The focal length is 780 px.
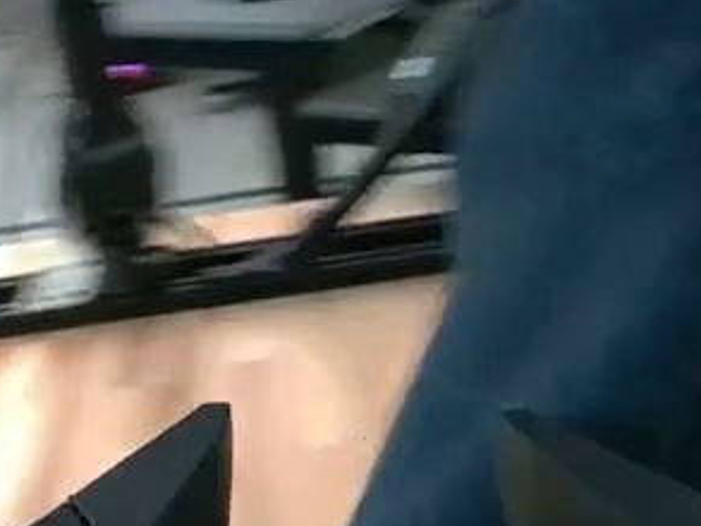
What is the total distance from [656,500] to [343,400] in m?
0.447

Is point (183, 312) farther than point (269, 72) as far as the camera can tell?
No

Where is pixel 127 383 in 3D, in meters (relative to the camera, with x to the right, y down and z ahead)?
(-0.163, 0.088, 0.553)

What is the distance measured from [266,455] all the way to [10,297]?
31.1 centimetres

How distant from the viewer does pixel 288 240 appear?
652 mm

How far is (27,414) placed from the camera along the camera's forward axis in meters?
0.531

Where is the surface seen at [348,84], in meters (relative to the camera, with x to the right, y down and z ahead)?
(-0.005, -0.209, 0.927)

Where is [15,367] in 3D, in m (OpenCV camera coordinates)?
(-0.262, 0.081, 0.584)

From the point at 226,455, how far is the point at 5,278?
0.653 meters

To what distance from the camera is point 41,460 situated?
48.7cm

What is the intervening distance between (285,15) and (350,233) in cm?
33.8

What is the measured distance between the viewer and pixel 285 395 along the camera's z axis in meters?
0.527

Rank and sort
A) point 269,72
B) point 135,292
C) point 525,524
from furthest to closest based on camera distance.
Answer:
point 269,72, point 135,292, point 525,524

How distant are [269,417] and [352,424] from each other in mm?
57

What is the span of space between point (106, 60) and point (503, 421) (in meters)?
0.499

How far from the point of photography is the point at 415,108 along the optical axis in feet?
2.009

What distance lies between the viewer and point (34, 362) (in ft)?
1.930

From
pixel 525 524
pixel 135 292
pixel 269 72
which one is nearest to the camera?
pixel 525 524

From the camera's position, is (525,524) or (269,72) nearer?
(525,524)

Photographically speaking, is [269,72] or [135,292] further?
[269,72]

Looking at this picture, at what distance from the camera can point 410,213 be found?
0.711 metres

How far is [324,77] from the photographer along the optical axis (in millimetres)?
914

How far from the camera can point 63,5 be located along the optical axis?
19.89 inches
